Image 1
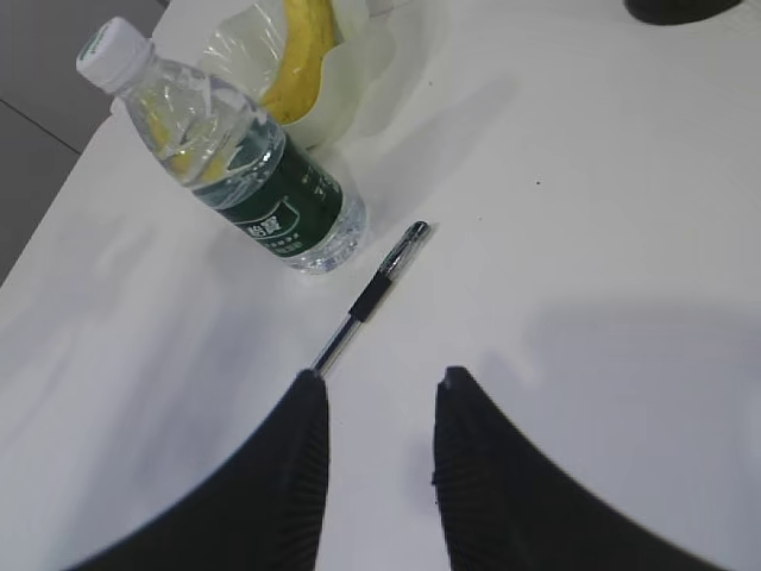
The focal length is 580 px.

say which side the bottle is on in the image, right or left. left
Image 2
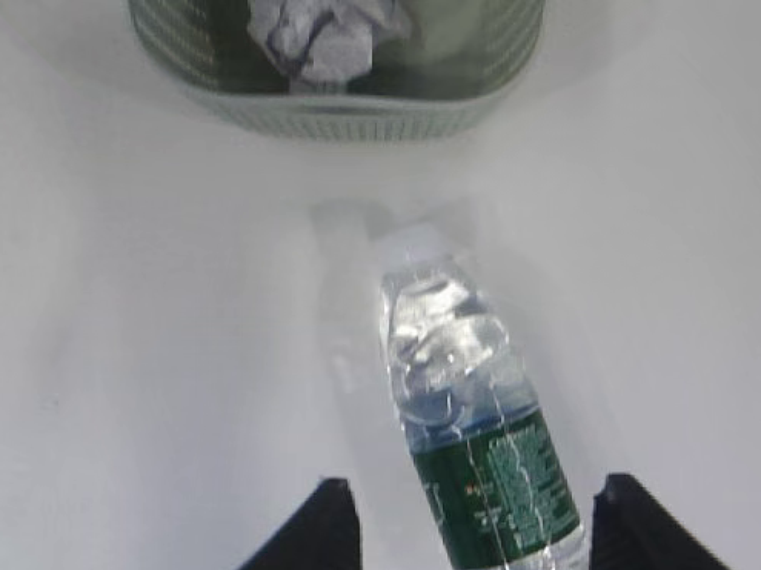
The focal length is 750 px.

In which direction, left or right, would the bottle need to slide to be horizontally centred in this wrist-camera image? left
